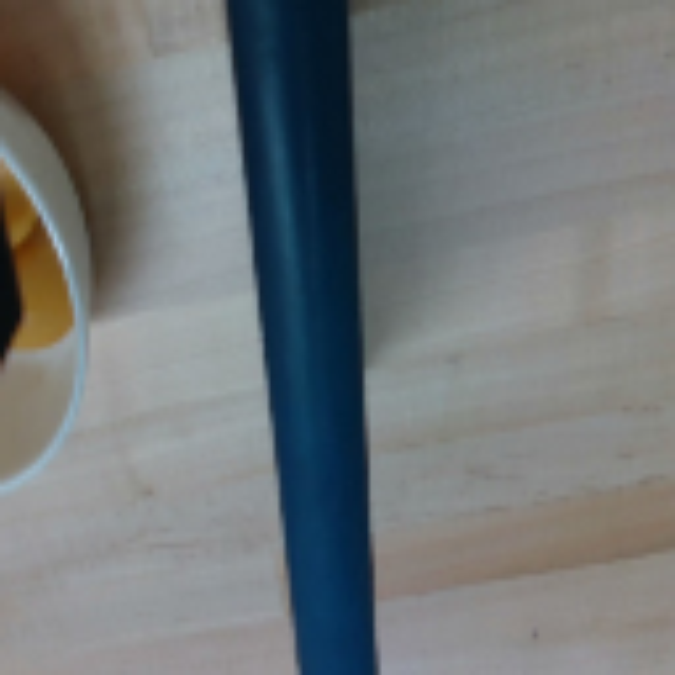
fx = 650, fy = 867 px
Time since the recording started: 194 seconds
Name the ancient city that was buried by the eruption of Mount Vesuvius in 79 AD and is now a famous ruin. Pompeii
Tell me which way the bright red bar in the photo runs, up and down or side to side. Up and down, but it's dark blue.
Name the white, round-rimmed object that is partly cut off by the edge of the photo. A white bowl or cup
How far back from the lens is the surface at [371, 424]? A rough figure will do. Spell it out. Two hundred ninety-five millimetres.
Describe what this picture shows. A long dark blue bar crosses a pale wooden surface from top to bottom, with part of a white container holding something orange-yellow at the left edge.
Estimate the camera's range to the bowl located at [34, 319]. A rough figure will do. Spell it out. Two hundred thirty-six millimetres.
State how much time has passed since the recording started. 194 seconds have passed since the recording started.
